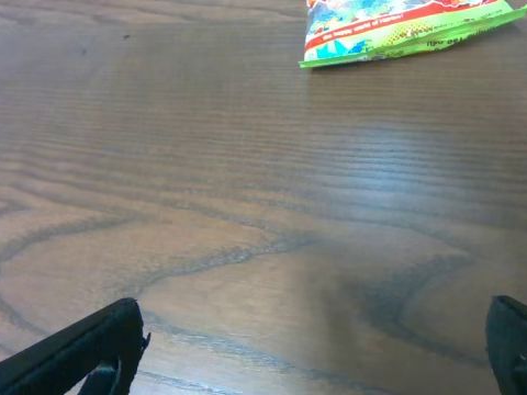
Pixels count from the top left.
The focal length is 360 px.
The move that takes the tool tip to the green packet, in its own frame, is 1.3 inches right, 2.9 inches up and 7.3 inches forward.
